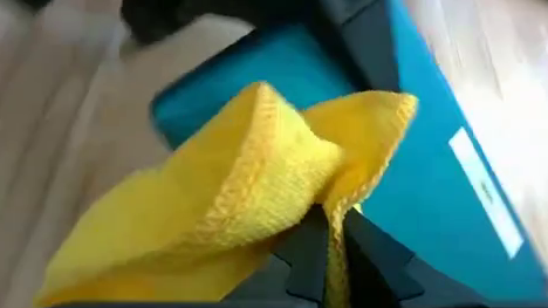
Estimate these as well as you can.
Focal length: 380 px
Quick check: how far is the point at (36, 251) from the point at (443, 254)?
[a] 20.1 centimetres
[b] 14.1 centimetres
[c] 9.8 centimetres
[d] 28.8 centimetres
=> b
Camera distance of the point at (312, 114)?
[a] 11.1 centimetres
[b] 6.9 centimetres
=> a
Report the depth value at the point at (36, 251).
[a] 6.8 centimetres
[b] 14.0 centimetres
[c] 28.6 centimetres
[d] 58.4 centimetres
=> b
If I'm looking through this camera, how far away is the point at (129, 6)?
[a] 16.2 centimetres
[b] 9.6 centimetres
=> a
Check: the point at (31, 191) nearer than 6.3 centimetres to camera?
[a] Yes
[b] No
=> b
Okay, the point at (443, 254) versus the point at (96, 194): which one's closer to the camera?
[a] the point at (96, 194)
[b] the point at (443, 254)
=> b
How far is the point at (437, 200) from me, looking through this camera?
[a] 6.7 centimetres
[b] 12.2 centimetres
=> b
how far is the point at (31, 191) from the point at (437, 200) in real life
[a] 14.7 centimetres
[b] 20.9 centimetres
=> a
